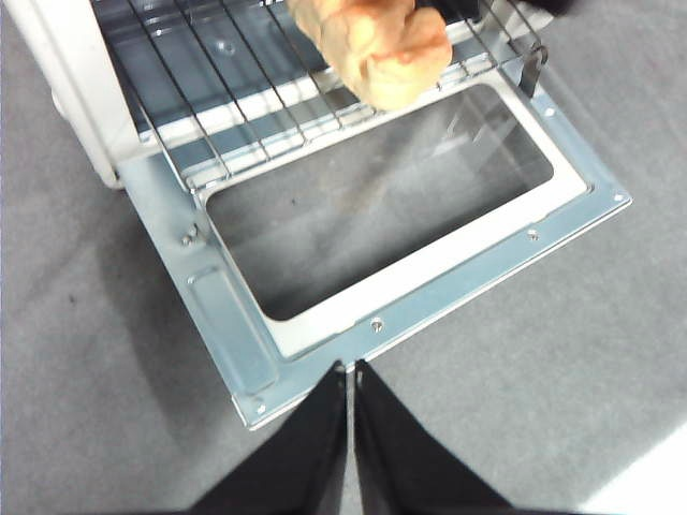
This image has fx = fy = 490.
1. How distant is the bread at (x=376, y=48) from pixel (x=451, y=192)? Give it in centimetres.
13.7 centimetres.
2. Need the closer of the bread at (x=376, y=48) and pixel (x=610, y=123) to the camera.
The bread at (x=376, y=48).
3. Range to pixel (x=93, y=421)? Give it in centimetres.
26.3 centimetres.
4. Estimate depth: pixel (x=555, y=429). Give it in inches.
12.2 inches.
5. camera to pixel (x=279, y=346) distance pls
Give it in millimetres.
259 millimetres.
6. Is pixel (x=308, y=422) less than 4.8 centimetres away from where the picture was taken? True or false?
False.
